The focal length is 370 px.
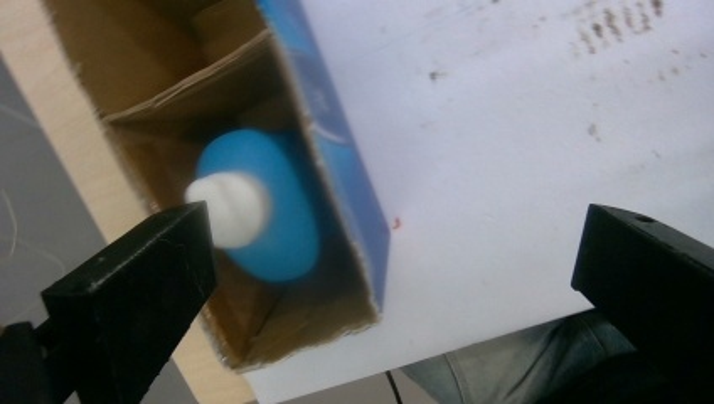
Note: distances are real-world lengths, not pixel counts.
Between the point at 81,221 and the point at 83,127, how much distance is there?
1.035m

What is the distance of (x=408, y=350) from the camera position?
373 millimetres

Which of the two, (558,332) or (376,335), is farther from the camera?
(558,332)

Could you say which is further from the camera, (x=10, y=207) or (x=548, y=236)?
(x=10, y=207)

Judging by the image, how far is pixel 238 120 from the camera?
0.334 meters

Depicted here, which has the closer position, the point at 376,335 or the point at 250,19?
the point at 250,19

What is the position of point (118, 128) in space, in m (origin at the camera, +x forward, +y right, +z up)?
(0.186, -0.122, 0.038)

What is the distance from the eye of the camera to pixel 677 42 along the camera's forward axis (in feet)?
0.962

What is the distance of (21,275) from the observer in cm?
126.9

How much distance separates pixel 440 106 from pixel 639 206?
0.198 meters

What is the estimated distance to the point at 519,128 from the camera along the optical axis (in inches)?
12.54

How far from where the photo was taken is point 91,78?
17.5 centimetres

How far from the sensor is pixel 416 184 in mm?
337

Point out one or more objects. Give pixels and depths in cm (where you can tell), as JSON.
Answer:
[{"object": "bottle", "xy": [280, 224], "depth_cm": 17.3}, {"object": "box", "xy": [337, 142]}]

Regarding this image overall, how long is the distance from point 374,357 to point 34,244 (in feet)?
4.637

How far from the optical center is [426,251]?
349 millimetres

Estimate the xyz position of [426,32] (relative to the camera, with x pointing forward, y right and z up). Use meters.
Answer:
(0.309, 0.059, 0.144)

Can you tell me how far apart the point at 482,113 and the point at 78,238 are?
138.7 cm
